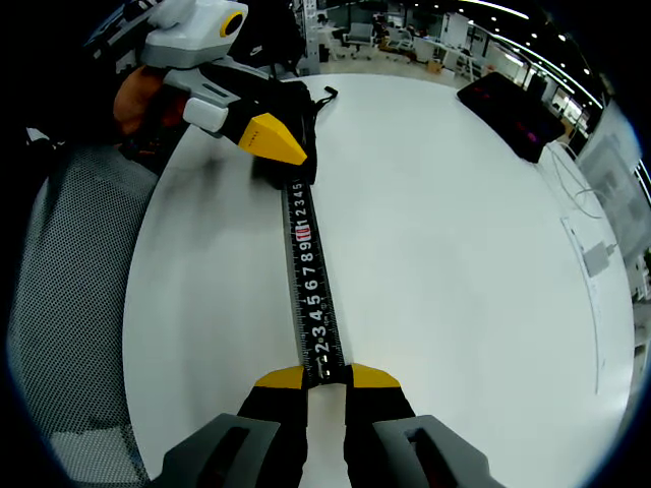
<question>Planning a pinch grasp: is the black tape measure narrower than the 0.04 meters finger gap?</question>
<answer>Yep</answer>
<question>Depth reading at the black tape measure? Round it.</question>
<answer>0.12 meters</answer>
